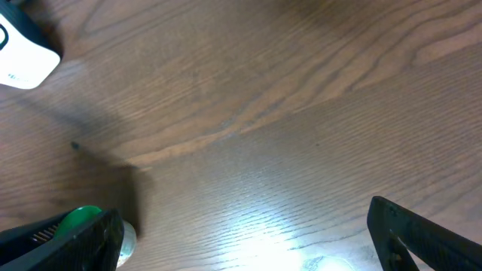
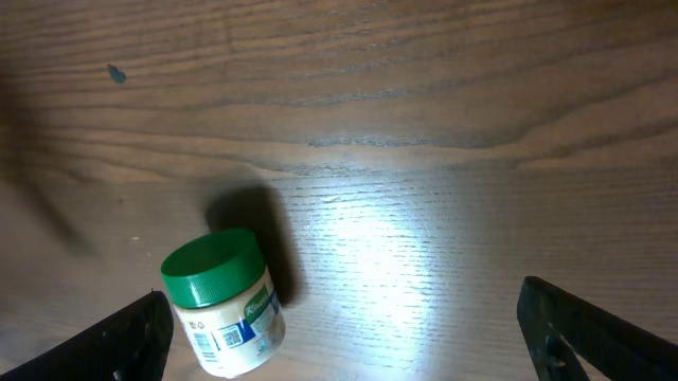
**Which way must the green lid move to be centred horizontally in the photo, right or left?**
Right.

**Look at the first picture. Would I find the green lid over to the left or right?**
Left.

